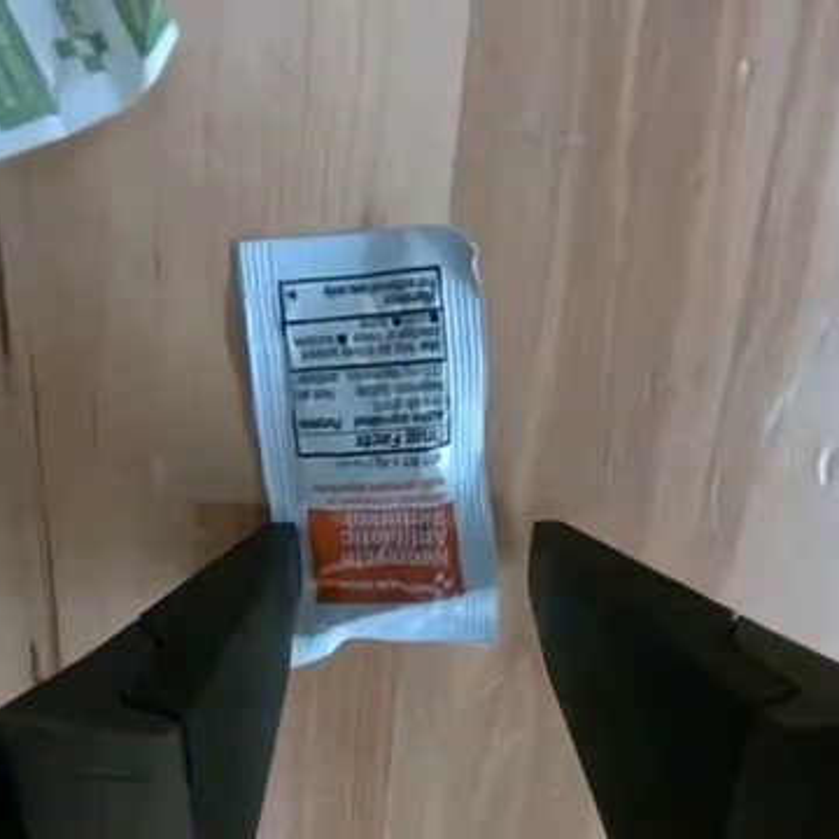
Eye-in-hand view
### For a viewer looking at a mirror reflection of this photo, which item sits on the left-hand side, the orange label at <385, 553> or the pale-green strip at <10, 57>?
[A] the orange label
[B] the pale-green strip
[A]

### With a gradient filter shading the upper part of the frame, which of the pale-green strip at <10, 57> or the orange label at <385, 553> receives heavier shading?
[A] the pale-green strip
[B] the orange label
[A]

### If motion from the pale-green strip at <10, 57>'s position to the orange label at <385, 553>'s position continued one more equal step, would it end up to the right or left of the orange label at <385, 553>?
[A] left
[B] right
[B]

